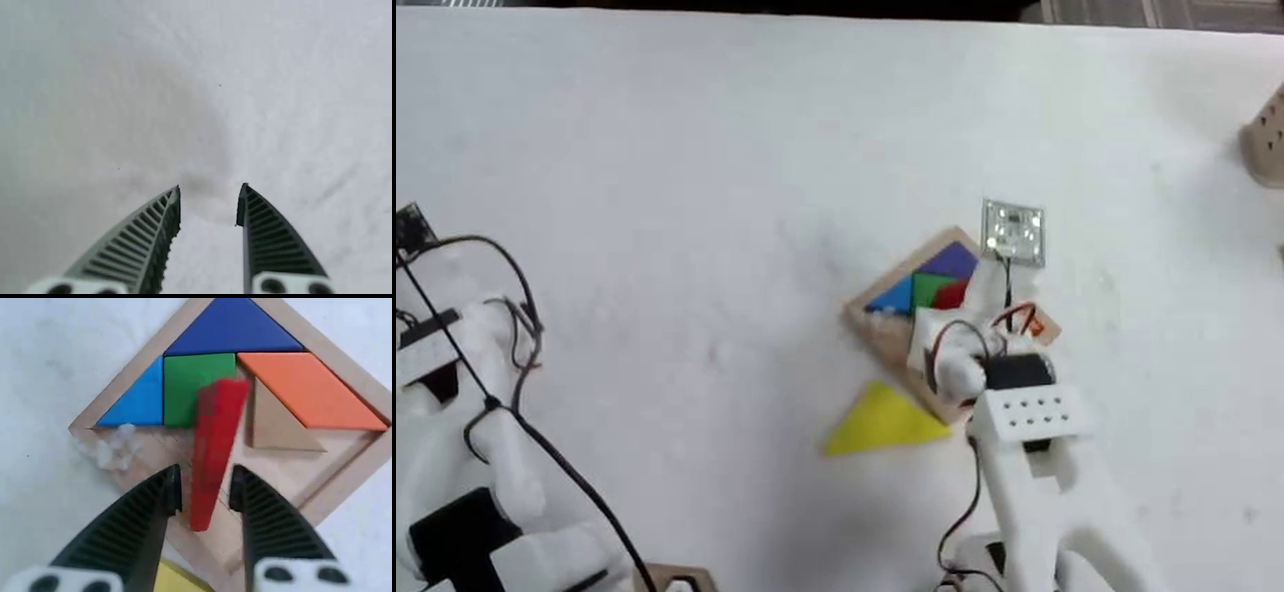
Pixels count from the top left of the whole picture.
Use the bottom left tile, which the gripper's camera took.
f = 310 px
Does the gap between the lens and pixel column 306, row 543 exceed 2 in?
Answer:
yes
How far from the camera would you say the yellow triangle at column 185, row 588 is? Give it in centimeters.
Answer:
15.6 cm or so.
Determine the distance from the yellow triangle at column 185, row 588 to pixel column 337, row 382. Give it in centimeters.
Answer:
Roughly 12.4 cm in a straight line.
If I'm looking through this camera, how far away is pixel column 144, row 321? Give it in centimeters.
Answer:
Close to 16.8 cm.
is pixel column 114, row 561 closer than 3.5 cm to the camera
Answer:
no
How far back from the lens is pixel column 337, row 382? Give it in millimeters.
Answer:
Estimated at 148 mm.
